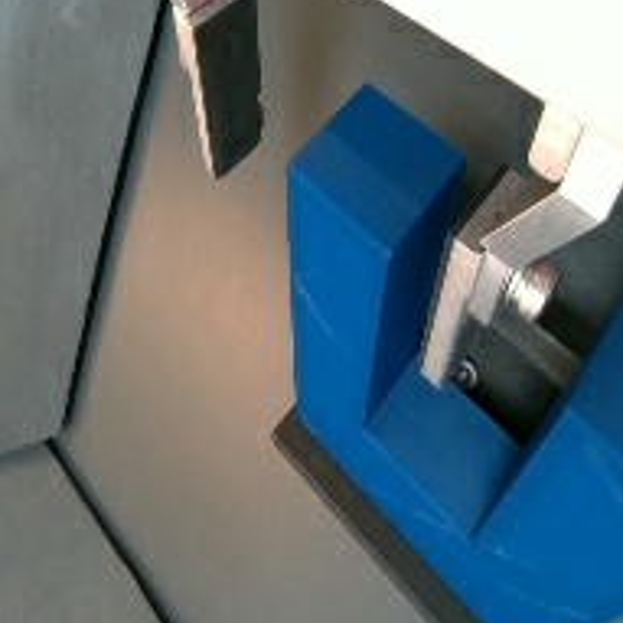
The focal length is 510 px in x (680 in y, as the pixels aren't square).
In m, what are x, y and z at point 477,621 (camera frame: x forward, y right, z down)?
(0.168, 0.056, 0.078)

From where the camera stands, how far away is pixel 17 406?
1.033ft

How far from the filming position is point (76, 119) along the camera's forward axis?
0.263m

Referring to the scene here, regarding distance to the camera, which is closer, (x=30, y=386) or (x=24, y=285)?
(x=24, y=285)

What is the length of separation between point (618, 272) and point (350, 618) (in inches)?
6.13

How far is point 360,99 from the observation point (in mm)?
128

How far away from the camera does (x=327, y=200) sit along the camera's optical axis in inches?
4.49

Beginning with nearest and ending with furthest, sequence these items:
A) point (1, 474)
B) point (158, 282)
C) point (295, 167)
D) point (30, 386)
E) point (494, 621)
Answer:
point (295, 167), point (494, 621), point (158, 282), point (30, 386), point (1, 474)

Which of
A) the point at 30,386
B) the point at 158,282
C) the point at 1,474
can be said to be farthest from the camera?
the point at 1,474

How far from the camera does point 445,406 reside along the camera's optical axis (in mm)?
162

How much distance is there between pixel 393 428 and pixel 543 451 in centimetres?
6.1

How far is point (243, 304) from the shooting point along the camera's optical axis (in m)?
0.249

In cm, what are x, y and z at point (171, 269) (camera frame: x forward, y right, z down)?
(27.2, -7.5, -1.7)

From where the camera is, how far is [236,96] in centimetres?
14.9

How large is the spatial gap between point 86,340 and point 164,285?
8.0 cm

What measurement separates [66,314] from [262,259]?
13.8cm

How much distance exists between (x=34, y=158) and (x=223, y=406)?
0.140 metres

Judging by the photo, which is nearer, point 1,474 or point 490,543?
point 490,543

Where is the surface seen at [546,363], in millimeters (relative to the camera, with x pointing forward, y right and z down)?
(135, 62, 10)

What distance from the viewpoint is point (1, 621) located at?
295 mm

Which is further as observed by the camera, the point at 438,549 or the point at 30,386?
the point at 30,386

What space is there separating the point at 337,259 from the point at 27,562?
29.3 centimetres

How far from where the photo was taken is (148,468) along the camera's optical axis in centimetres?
29.6
